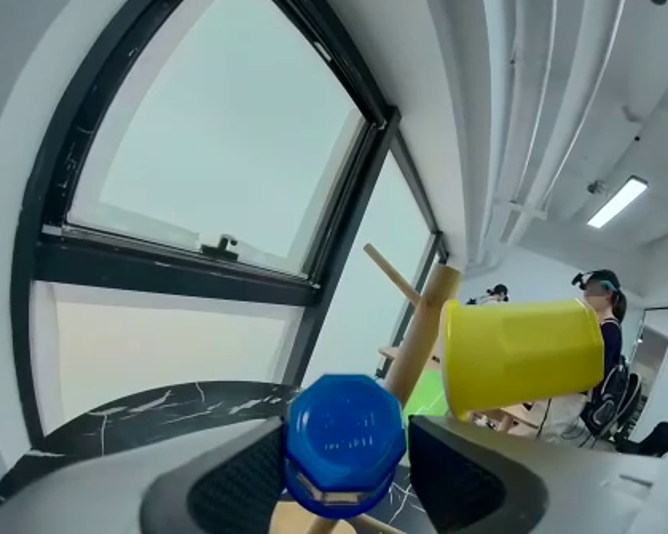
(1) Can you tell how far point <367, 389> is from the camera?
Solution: 3.4in
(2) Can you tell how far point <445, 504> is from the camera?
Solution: 2.0in
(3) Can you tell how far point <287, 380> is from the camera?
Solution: 38.8in
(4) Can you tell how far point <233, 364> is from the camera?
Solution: 31.6in
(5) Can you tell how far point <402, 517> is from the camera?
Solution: 9.2in
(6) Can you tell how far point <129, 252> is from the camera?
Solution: 16.7in
